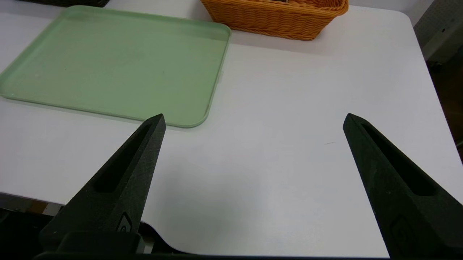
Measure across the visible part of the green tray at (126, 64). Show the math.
Physical size: about 38.0 cm
Edges: (28, 46), (218, 78)
Apparent size = sqrt((218 - 28)^2 + (78 - 46)^2) = 193 px
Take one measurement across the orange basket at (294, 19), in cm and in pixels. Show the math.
Physical size: about 23.5 cm
Edges: (213, 20), (331, 20)
Apparent size = 331 - 213 = 118 px
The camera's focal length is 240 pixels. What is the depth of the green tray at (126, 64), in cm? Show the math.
Distance from the camera = focal length * physical size / apparent size = 240 * 38.0 / 193 = 47.3 cm
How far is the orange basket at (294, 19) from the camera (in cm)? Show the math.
Distance from the camera = focal length * physical size / apparent size = 240 * 23.5 / 118 = 47.8 cm
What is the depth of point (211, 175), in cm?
33.6
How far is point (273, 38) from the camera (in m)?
0.497
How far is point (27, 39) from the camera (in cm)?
47.6
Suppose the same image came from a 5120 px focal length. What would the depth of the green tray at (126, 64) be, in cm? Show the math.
Distance from the camera = focal length * physical size / apparent size = 5120 * 38.0 / 193 = 1008.1 cm
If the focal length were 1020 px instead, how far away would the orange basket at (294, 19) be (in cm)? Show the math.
Distance from the camera = focal length * physical size / apparent size = 1020 * 23.5 / 118 = 203.1 cm
